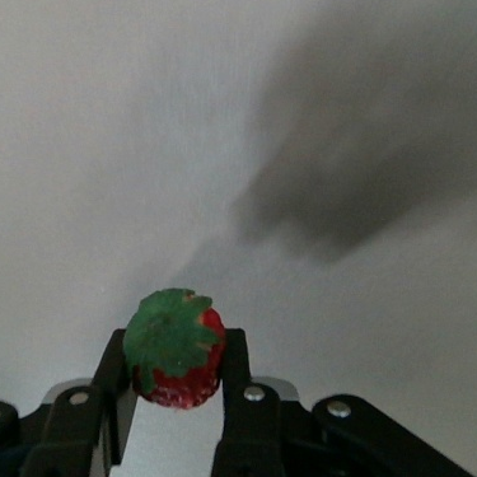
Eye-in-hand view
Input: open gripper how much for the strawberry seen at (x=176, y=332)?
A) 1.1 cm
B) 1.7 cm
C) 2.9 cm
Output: C
